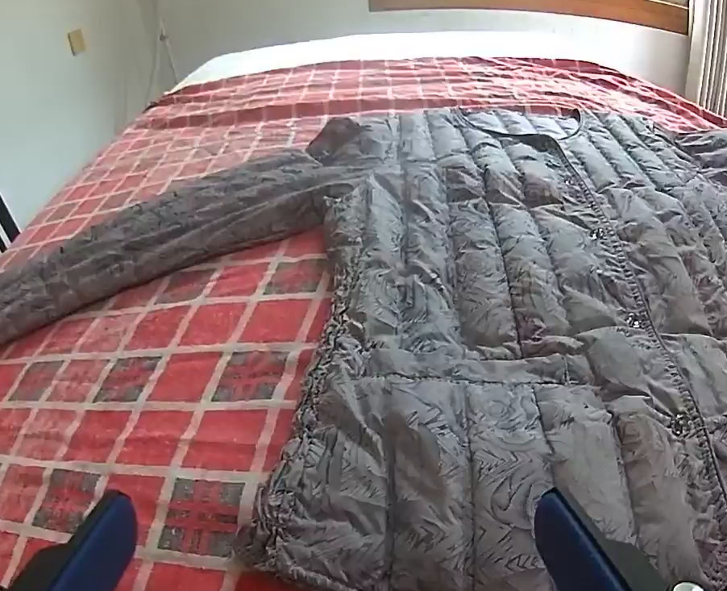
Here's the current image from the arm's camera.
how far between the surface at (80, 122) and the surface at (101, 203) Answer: 1.152m or so.
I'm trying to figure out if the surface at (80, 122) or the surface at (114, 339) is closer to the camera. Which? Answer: Looks like the surface at (114, 339).
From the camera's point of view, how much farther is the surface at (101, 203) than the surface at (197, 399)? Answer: Around 0.274m deeper.
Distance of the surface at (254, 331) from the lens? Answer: Roughly 0.335m.
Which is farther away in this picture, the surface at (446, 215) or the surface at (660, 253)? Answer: The surface at (446, 215) lies farther out.
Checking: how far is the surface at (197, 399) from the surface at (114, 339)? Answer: Best guess: 0.110m.
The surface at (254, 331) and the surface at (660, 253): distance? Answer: Looks like 0.301m.
